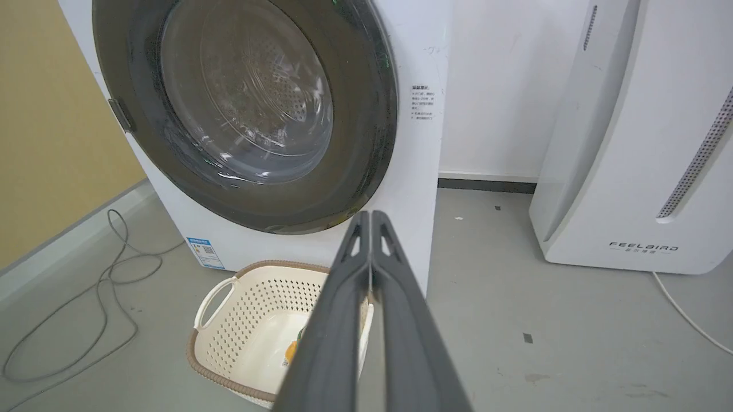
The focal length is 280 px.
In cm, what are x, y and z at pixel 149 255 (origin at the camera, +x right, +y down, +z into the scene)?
(-67.6, 16.9, 86.9)

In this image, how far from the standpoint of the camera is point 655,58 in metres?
0.399

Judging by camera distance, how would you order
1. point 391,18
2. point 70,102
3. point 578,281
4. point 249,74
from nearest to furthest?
point 391,18 → point 249,74 → point 578,281 → point 70,102

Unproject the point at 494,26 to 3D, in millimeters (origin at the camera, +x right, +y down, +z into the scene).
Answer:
(328, -445, 699)

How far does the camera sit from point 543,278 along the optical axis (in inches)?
27.04

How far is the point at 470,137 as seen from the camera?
2.911ft

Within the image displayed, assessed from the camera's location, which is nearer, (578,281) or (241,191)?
(241,191)

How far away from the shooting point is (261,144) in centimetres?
53.0

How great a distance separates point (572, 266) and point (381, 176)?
2.048ft

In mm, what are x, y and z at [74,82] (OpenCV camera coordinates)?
(-928, -382, 856)

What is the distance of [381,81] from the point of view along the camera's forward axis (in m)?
0.332

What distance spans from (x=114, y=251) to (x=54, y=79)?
55.6 cm

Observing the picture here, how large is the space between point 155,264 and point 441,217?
89.0 cm

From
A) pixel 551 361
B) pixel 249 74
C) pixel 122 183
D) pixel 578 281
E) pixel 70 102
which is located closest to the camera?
pixel 249 74

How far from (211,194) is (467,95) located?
71.7 cm

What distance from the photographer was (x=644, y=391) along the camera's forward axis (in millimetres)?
468

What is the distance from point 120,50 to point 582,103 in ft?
2.690

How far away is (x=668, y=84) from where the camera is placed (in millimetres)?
412

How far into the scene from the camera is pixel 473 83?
0.791m

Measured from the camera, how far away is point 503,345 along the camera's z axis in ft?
1.858

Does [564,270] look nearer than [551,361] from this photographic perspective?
No

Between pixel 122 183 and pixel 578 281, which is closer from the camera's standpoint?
pixel 578 281

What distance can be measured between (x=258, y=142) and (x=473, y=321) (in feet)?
1.925
